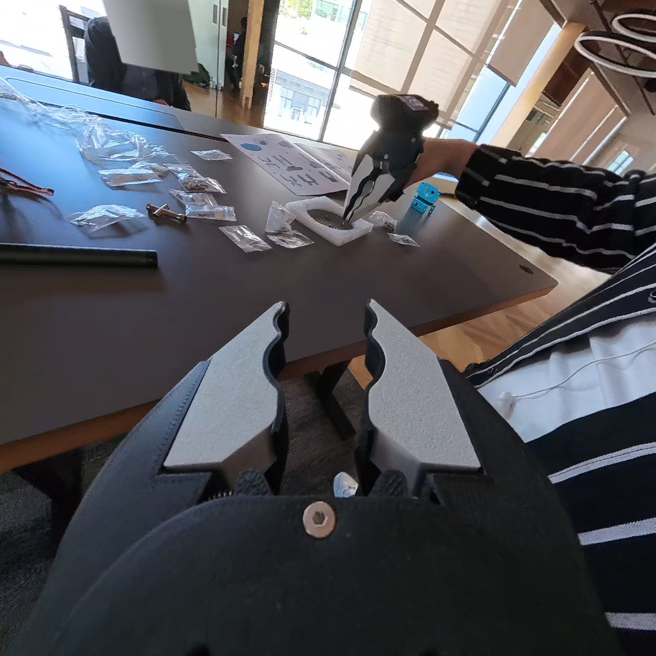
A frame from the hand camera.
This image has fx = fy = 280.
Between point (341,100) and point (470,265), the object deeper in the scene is point (341,100).
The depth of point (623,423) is 0.175 m.
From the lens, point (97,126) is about 0.404 m away.
